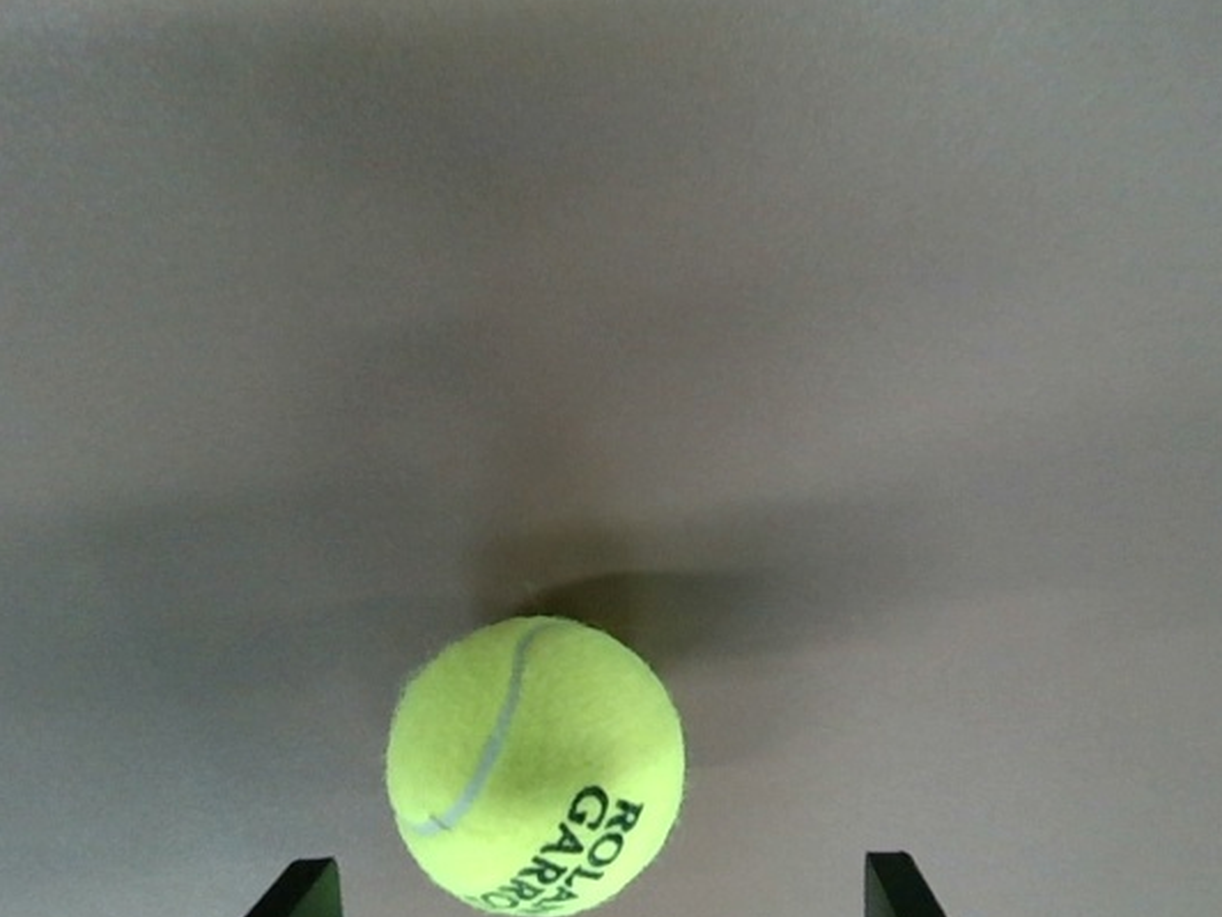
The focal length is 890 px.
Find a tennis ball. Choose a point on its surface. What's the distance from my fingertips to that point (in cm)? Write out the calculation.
Where the fingertips would meet: pixel (603, 869), depth ≈ 16.4 cm
Tennis ball: pixel (536, 736), depth ≈ 17.4 cm
Forward = object depth - fingertip depth = 17.4 - 16.4 = 1.0 cm
Right of the fingertips ≈ -1.4 cm
Down from the fingertips ≈ -2.3 cm
Total distance = √(forward² + right² + down²) = √(1.0² + (-1.4)² + (-2.3)²) = 2.9 cm
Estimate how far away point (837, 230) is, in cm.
17.0
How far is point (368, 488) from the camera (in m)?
0.200
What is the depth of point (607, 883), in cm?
18.5
